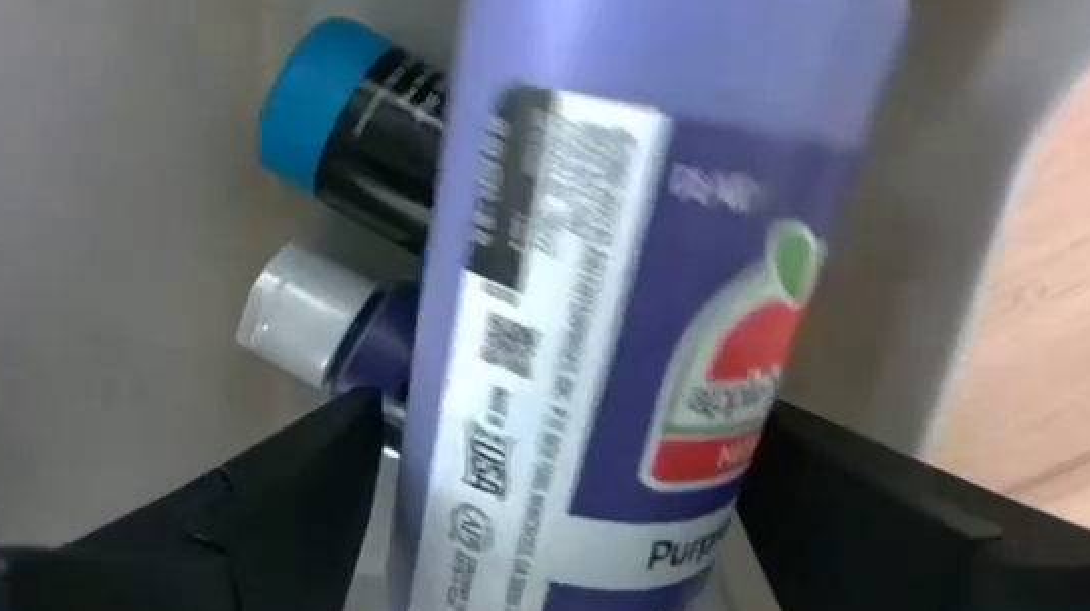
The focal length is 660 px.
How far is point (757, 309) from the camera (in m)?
0.066
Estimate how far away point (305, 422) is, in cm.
8.8
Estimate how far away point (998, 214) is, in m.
0.132
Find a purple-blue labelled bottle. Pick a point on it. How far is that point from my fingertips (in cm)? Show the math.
Where the fingertips would meet: pixel (554, 411), depth ≈ 11.0 cm
Purple-blue labelled bottle: pixel (679, 51), depth ≈ 5.7 cm
Ahead = object depth - fingertip depth = 5.7 - 11.0 = -5.3 cm
Right of the fingertips ≈ 0.6 cm
Down from the fingertips ≈ -4.1 cm
Distance = √(ahead² + right² + down²) = √((-5.3)² + 0.6² + (-4.1)²) = 6.7 cm
